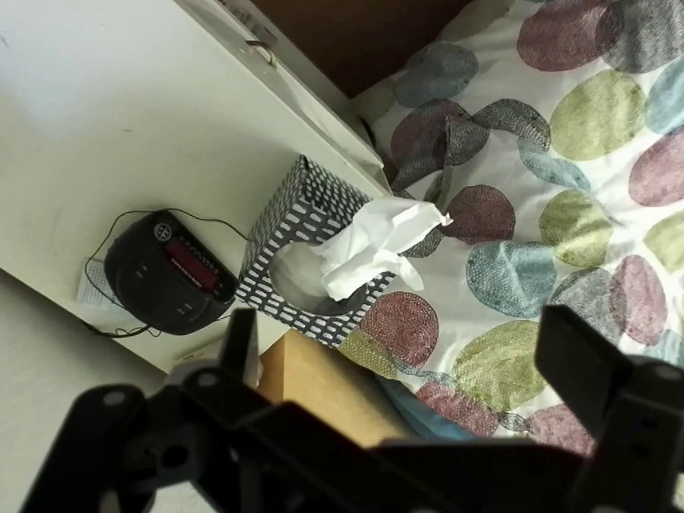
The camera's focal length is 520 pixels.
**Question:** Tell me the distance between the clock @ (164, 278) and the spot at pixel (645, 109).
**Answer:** About 72.5 cm

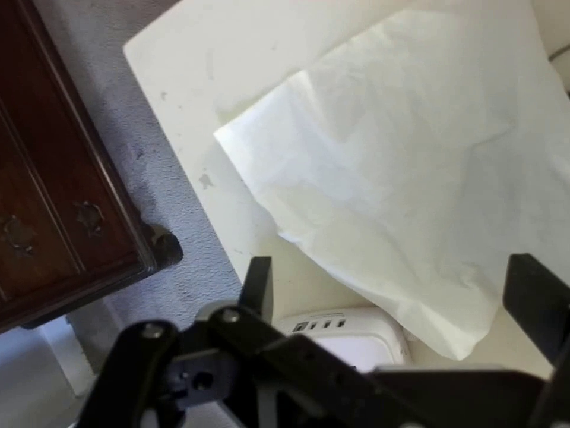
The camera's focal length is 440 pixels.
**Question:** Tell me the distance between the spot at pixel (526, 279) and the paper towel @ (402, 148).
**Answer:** About 14.3 cm

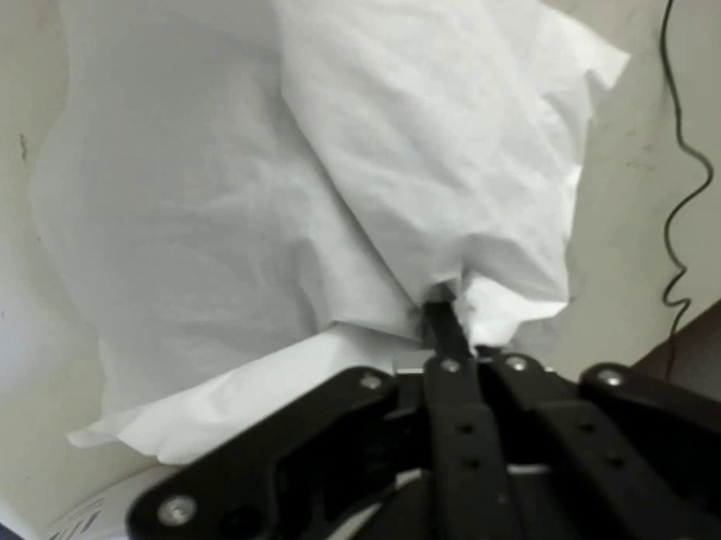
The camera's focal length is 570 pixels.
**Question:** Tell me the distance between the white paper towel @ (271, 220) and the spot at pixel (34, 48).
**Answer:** About 10.5 cm

